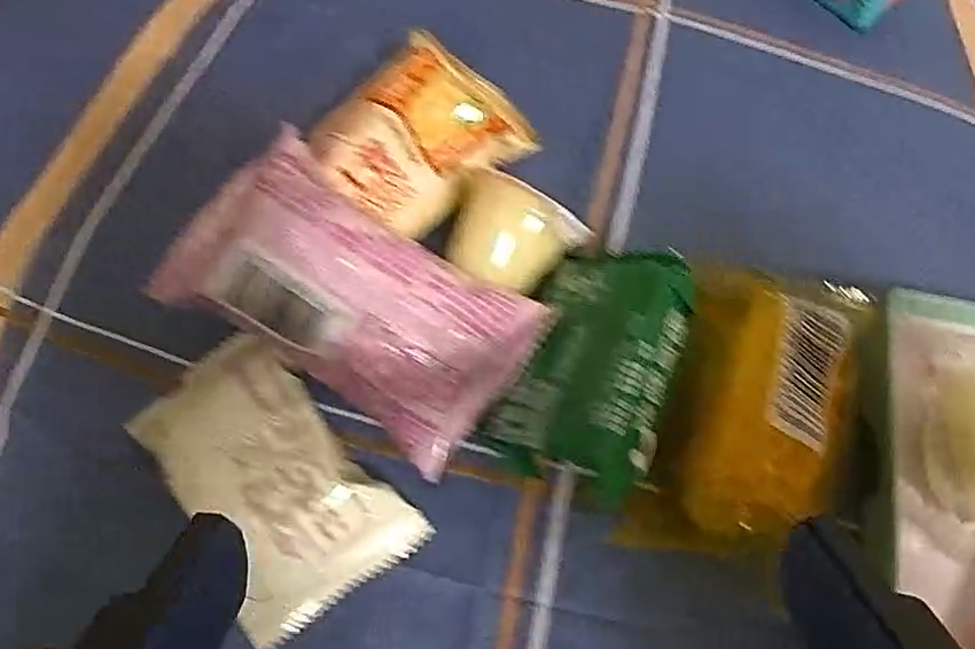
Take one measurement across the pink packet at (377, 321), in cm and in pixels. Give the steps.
True span ~ 10.4 cm
Endpoints: (208, 202), (492, 402)
Span in pixels = sqrt((492 - 208)**2 + (402 - 202)**2) = 347 px
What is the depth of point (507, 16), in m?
0.307
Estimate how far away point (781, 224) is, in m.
0.267
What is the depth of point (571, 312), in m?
0.217
